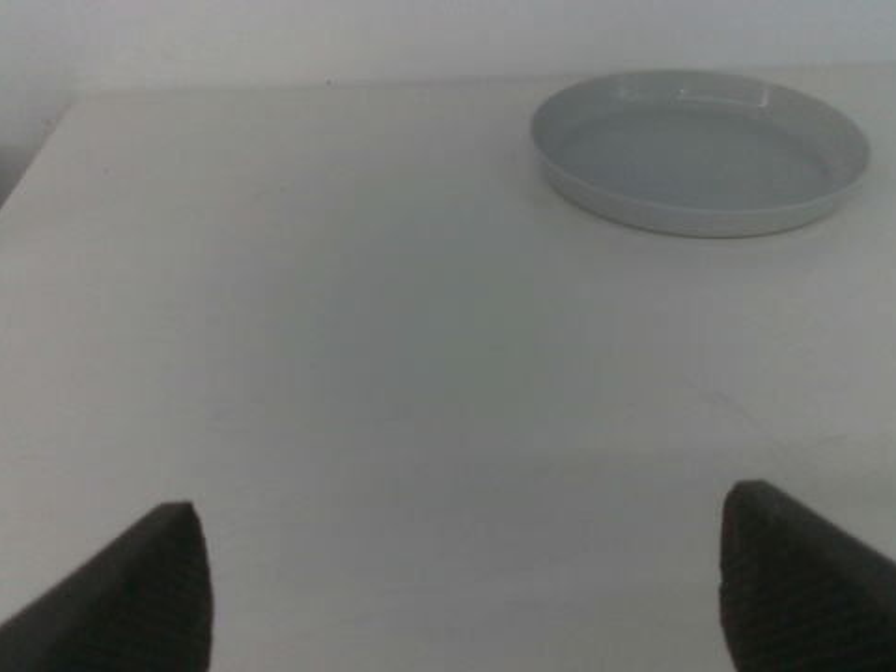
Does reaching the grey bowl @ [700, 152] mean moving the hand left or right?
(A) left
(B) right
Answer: B
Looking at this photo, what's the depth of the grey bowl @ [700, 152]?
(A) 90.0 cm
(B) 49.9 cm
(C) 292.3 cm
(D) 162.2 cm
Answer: B
